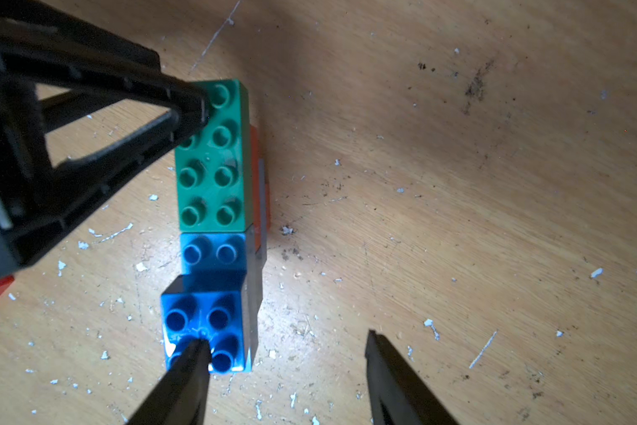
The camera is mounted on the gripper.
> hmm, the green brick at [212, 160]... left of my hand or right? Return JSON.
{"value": "left"}
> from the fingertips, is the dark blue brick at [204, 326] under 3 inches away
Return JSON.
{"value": true}
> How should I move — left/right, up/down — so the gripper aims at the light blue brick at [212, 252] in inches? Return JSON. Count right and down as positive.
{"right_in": -1.2, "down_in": -0.4}
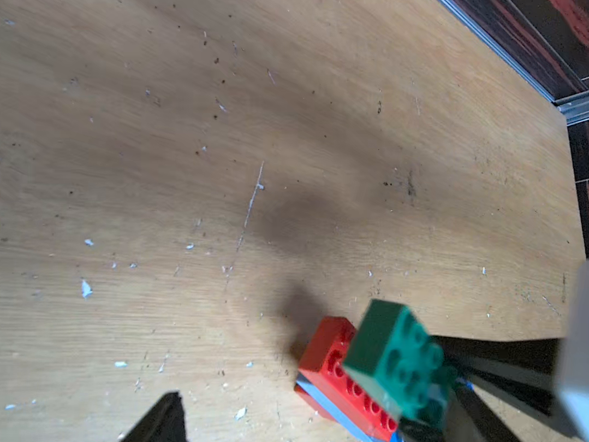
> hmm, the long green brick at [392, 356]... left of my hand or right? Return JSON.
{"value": "right"}
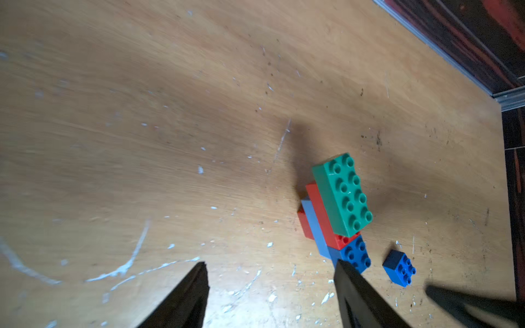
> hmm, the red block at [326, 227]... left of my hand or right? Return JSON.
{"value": "right"}
